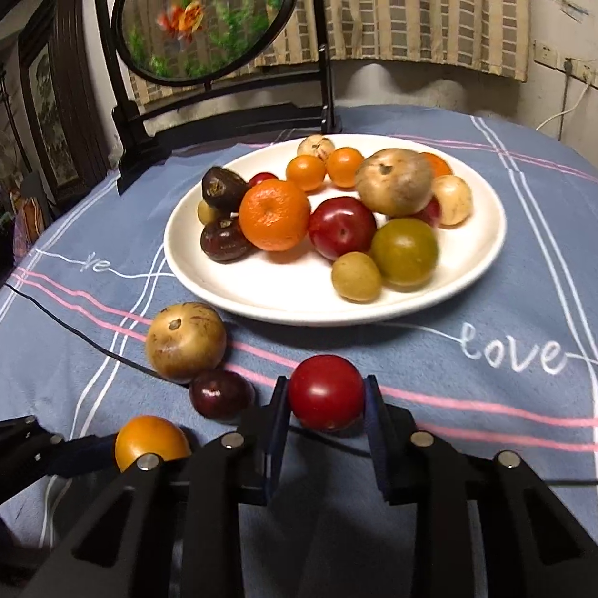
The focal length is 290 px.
(1) From the camera, how far is the tan round fruit near (185, 342)? I need it in centimetres.
Solution: 13.0 centimetres.
(2) is the red fruit near (325, 390) thinner than 1.4 centimetres across
Answer yes or no.
Solution: No.
(3) The red fruit near (325, 390) and the mandarin near (275, 209): which is further from the camera?
Solution: The mandarin.
(4) How much distance lies between the white plate near (285, 289) and the mandarin near (275, 209), point to point? I need it in centimetres.
Solution: 4.8 centimetres.
